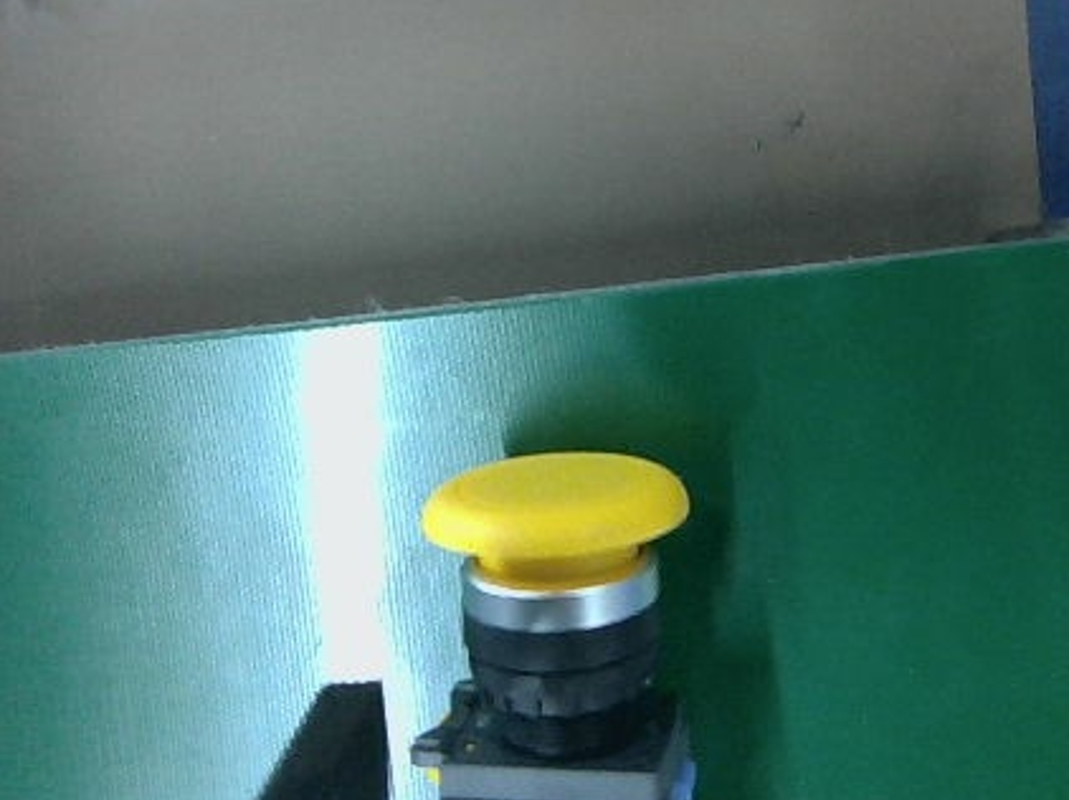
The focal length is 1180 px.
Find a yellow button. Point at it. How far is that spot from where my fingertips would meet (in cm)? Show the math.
Where the fingertips would meet: at (737, 702), depth: about 16.0 cm
Yellow button: at (558, 520), depth: about 17.0 cm
Forward = object depth - fingertip depth = 17.0 - 16.0 = 1.0 cm
Right of the fingertips: about -2.5 cm
Down from the fingertips: about -2.3 cm
Total distance = sqrt(forward^2 + right^2 + down^2) = sqrt(1.0^2 + (-2.5)^2 + (-2.3)^2) = 3.5 cm
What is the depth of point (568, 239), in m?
0.27
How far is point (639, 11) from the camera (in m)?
0.26
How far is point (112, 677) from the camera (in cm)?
20.7
